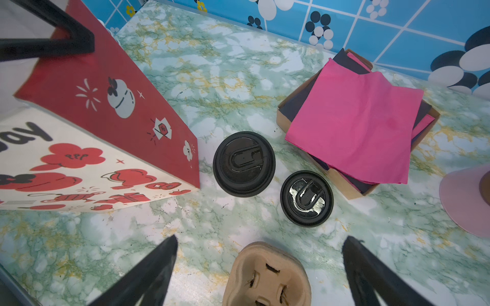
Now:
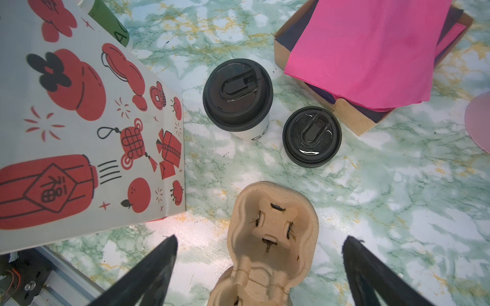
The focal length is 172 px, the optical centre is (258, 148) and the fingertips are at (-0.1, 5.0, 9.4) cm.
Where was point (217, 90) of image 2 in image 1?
[227, 160]
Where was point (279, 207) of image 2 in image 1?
[274, 269]
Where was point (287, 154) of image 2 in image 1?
[284, 213]
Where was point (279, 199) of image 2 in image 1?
[274, 264]
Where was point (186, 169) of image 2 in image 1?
[185, 217]
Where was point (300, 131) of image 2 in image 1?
[296, 194]
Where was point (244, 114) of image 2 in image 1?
[249, 186]
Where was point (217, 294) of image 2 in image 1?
out of view
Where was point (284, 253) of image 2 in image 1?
out of view
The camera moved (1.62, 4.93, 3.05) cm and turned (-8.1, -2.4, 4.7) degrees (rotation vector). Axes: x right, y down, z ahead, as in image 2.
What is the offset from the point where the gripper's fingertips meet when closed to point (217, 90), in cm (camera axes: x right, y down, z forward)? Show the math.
Same point in image 1: (227, 160)
Lens distortion: small, but non-square pixels can throw off triangulation
Estimated depth ≈ 20.2 cm
Right of the camera ≈ -4.8 cm
Down from the camera ≈ -6.4 cm
Offset = (right, down, depth) - fingertips = (-4.8, -6.4, 20.2) - (-0.1, 5.0, 9.4) = (-4.7, -11.4, 10.8) cm
Between the fingers? no
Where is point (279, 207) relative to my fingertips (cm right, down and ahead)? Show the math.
Same point in image 1: (274, 269)
Lens distortion: small, but non-square pixels can throw off triangulation
Estimated depth ≈ 24.5 cm
Right of the camera ≈ 3.0 cm
Down from the camera ≈ 7.9 cm
Offset = (right, down, depth) - fingertips = (3.0, 7.9, 24.5) - (-0.1, 5.0, 9.4) = (3.1, 2.9, 15.1) cm
Between the fingers? no
